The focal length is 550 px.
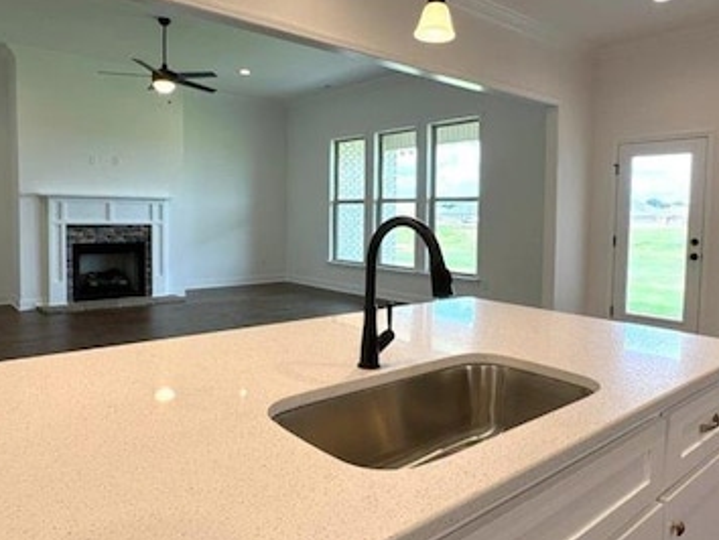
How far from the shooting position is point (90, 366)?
4.46ft

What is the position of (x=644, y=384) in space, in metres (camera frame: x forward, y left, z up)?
(1.28, -0.66, -0.26)

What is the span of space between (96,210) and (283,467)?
6.96 metres

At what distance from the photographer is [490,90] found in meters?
4.70

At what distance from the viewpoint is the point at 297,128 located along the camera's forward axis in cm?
914

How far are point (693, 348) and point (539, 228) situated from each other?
4.44m

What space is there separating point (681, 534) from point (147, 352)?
143 centimetres

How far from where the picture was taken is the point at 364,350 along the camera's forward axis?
1399mm

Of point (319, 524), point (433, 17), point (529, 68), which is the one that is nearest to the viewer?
point (319, 524)

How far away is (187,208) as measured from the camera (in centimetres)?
854

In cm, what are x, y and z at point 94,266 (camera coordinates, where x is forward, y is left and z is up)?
(722, 344, 6)

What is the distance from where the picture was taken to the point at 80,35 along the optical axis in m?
5.73

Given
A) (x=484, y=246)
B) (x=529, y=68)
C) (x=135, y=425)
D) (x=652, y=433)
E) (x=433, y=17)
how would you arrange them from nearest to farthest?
(x=135, y=425) < (x=652, y=433) < (x=433, y=17) < (x=529, y=68) < (x=484, y=246)

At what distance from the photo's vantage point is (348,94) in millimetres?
8090

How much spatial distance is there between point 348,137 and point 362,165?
1.67ft

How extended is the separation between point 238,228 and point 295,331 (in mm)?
7588

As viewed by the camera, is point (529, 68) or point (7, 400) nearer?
point (7, 400)

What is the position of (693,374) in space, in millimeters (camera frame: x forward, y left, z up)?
(1365, -820, -253)

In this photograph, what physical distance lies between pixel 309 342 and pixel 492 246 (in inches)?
201

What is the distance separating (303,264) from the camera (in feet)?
30.6

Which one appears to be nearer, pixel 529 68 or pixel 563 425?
pixel 563 425

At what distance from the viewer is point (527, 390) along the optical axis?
4.97 feet

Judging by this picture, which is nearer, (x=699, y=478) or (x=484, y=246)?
(x=699, y=478)
